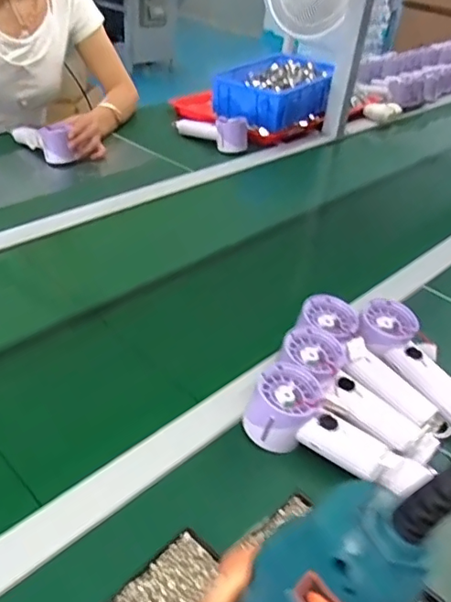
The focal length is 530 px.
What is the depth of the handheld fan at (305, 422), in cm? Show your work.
Opposite edges: (257, 381), (406, 496)
Physical span ~ 18.1 cm
Apparent span = sqrt((406 - 257)**2 + (496 - 381)**2) = 188 px
Distance from the camera = focal length * physical span / apparent span = 530 * 18.1 / 188 = 51.0 cm
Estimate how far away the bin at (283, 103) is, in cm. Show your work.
Opposite edges: (212, 93), (329, 93)
Physical span ~ 28.1 cm
Apparent span = 329 - 212 = 117 px
Distance from the camera = focal length * physical span / apparent span = 530 * 28.1 / 117 = 127.3 cm
